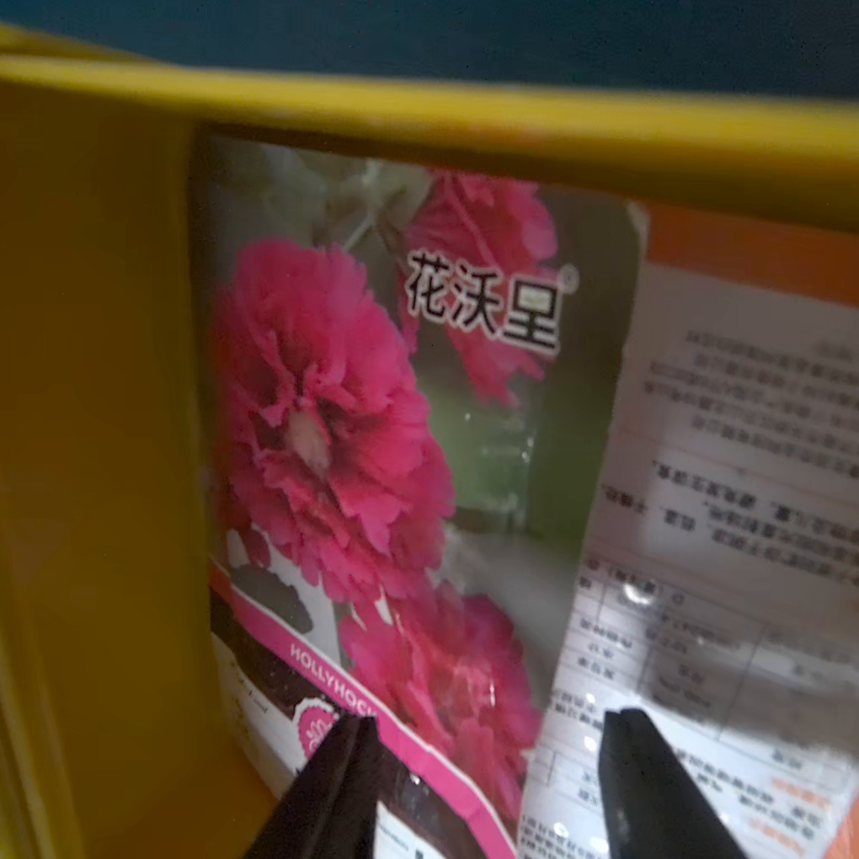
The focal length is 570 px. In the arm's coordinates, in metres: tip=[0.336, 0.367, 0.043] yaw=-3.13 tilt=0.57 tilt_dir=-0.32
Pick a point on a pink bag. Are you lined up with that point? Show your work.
Pink bag: at (349, 442)
Where the gripper would land: (544, 702)
Error right in the picture ≈ -0.044 m
Error up in the picture ≈ 0.042 m
Picture right, in the arm's axes = (cos(yaw), sin(yaw)) = (cos(-3.13), sin(-3.13)) = (-1.000, -0.012)
Picture up, in the arm's axes = (-sin(yaw), cos(yaw)) = (0.012, -1.000)
Move = error right × picture right + error up × picture up = -0.044 × (-1.000, -0.012) + 0.042 × (0.012, -1.000) = (0.045, -0.041) m
New position = tip + move = (0.336, 0.367) + (0.045, -0.041) = (0.381, 0.326) m
Distance to move = √(0.045² + (-0.041)²) = 0.061 m
Lined up (within 0.02 m)? 0.061 ≥ 0.02, so no
